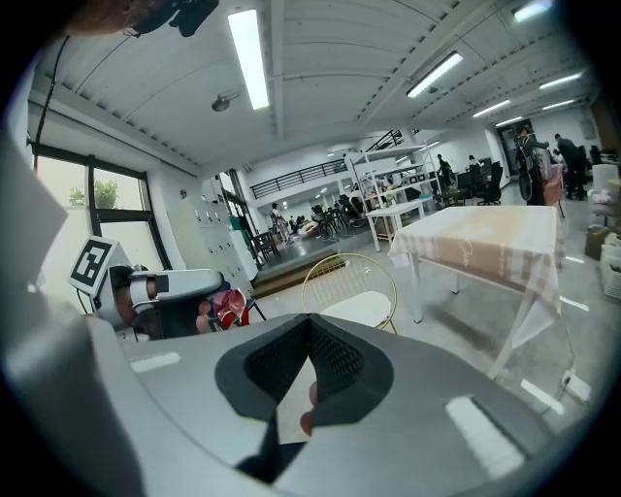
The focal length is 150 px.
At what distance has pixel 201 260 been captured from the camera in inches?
64.49

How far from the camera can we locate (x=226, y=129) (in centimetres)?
187.1

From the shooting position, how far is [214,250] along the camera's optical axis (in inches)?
70.97

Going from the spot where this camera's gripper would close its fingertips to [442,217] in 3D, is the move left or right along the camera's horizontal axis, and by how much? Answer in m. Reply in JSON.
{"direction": "right", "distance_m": 0.828}

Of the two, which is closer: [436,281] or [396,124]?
[436,281]

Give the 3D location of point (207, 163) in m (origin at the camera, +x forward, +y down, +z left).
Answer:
(2.500, -1.695, 2.194)

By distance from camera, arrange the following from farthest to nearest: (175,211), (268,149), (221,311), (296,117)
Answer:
(268,149) → (296,117) → (175,211) → (221,311)

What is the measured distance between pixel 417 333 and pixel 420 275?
841mm

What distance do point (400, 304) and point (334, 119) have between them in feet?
11.543

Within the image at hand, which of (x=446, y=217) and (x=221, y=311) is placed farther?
(x=221, y=311)

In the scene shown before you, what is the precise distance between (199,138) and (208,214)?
1.322 meters

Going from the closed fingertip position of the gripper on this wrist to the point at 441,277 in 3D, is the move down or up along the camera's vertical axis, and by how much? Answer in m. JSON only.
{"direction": "down", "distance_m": 0.308}

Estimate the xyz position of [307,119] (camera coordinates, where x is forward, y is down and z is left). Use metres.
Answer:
(2.363, -2.407, 0.079)

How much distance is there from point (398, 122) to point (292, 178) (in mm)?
3844

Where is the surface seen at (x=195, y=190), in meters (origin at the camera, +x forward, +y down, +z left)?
(2.350, -1.037, 2.257)

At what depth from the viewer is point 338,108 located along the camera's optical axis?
2.208 m

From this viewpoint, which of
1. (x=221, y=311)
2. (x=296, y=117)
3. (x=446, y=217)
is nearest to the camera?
(x=446, y=217)

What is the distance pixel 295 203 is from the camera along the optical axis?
5373mm

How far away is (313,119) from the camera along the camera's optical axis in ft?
7.939

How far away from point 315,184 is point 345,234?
2710mm

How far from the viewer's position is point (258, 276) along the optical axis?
9.807ft

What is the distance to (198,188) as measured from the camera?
247.1cm

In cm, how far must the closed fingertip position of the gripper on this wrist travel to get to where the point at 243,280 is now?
259.4

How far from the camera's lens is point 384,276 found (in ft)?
5.841

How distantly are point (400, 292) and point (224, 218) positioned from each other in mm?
2875

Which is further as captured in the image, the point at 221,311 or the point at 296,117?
the point at 296,117

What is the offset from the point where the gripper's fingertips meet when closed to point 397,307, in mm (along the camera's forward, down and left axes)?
(1090, 538, -809)
